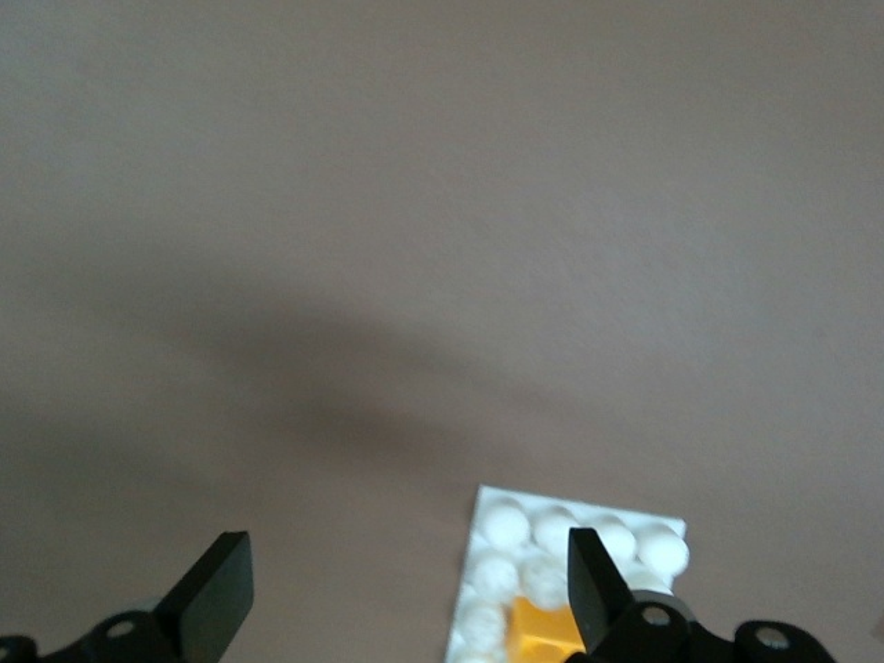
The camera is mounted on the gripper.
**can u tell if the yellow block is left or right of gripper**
Right.

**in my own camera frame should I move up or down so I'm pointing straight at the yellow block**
Down.

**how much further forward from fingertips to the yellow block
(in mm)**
119 millimetres.

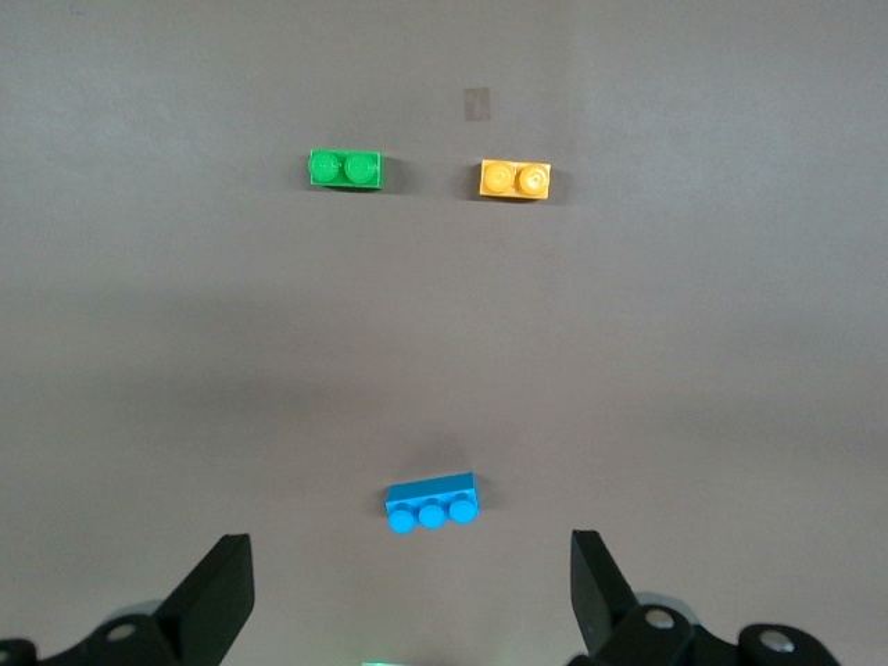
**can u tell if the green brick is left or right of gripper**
Left.

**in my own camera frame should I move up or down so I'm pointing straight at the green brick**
Up.

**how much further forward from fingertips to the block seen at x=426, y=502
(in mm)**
383 millimetres.

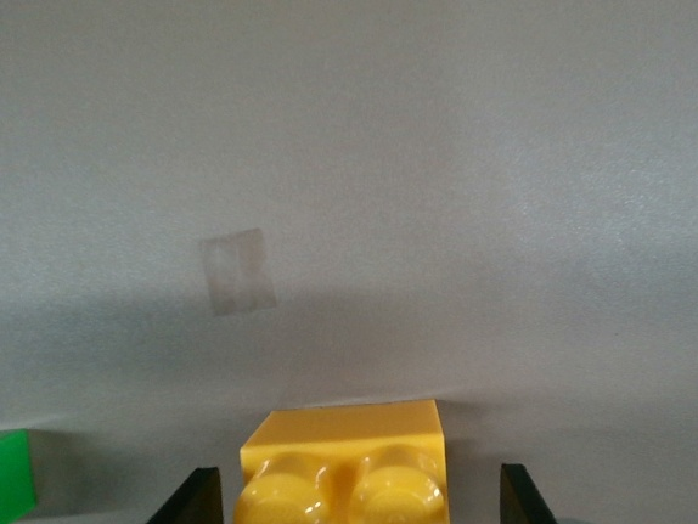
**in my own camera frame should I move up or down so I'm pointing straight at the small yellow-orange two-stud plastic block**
Up.

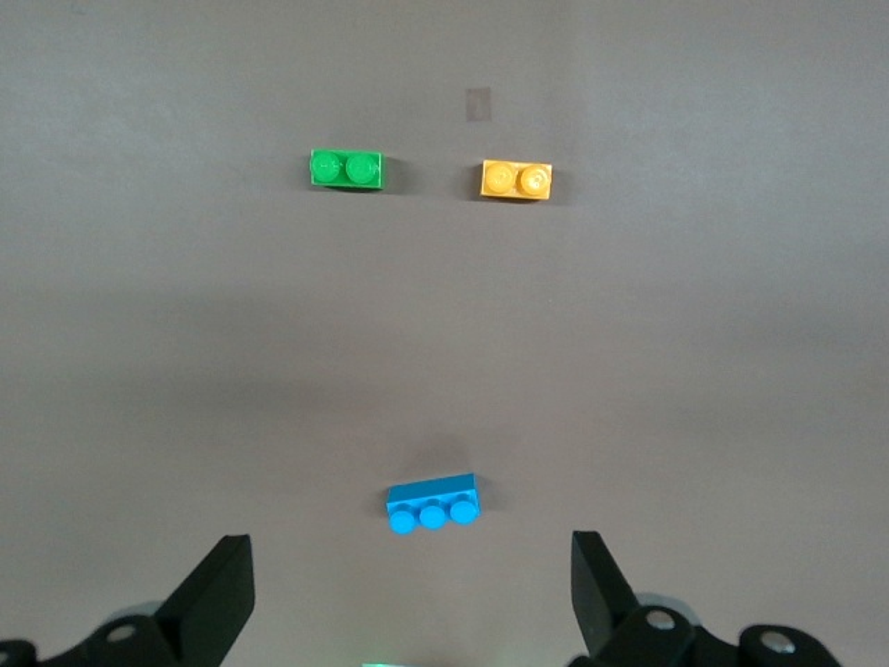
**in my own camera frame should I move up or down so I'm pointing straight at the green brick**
Up.

